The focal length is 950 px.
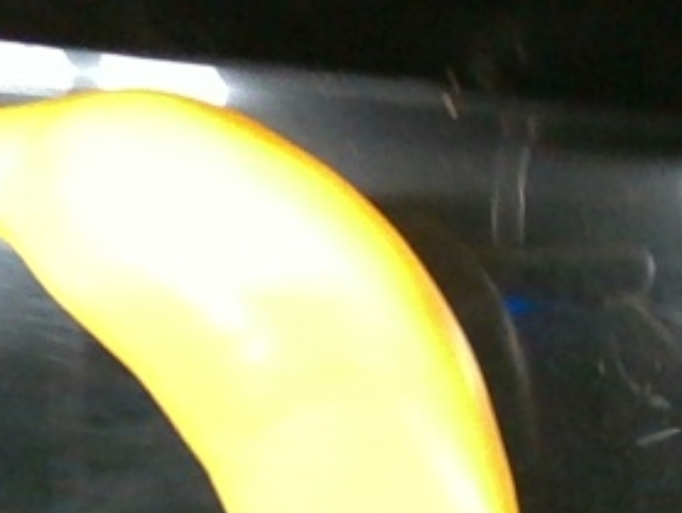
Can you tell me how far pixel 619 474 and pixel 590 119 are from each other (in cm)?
7.5

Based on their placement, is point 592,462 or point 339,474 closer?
point 339,474

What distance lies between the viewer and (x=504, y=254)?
0.198m

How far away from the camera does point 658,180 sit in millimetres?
191

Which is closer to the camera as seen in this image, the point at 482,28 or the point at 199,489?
the point at 482,28

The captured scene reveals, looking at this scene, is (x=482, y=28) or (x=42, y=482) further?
(x=42, y=482)

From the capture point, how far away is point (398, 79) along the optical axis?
0.662ft

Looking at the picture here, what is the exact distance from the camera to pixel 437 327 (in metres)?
0.116

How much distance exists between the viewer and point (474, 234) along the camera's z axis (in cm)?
19.9

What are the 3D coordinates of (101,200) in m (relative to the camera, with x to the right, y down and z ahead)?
(-0.028, -0.006, 0.120)

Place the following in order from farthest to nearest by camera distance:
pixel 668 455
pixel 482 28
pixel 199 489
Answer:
pixel 199 489
pixel 668 455
pixel 482 28

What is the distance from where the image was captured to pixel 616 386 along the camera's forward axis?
7.56 inches

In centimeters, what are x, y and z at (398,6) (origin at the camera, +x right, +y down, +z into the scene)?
(1.0, -4.0, 15.8)

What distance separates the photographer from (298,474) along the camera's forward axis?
0.372 feet

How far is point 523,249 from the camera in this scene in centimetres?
19.7

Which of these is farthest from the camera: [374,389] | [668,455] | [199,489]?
[199,489]

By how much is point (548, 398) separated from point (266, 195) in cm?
10.1

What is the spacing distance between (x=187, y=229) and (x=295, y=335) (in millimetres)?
18

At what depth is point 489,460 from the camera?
4.50 inches

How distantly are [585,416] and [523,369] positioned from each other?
1.6 cm

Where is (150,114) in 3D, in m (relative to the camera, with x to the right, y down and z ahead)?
(-0.023, -0.017, 0.125)

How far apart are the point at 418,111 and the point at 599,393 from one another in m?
0.070

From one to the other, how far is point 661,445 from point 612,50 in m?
0.083
